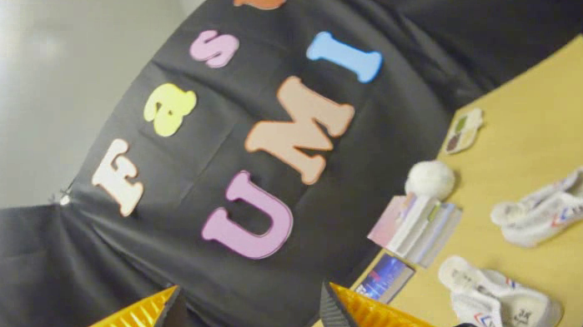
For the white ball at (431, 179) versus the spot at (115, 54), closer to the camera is the white ball at (431, 179).
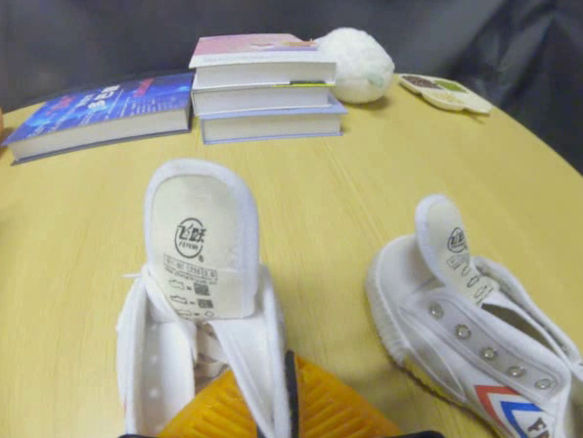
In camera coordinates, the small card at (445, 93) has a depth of 50.1 cm.
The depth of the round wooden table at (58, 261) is 20.8 cm.
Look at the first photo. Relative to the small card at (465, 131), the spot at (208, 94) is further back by 29.9 cm.
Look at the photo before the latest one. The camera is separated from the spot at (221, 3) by 116.4 cm.
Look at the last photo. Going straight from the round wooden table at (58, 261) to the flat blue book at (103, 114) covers 22.5 cm.
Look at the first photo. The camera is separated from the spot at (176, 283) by 96.9 cm.
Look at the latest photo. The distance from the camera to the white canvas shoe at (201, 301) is 12.3 cm.
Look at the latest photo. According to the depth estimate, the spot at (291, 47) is 37.6 cm from the camera.
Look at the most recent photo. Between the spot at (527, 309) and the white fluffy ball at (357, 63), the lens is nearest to the spot at (527, 309).
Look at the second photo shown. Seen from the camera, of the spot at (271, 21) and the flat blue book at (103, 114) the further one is the spot at (271, 21).
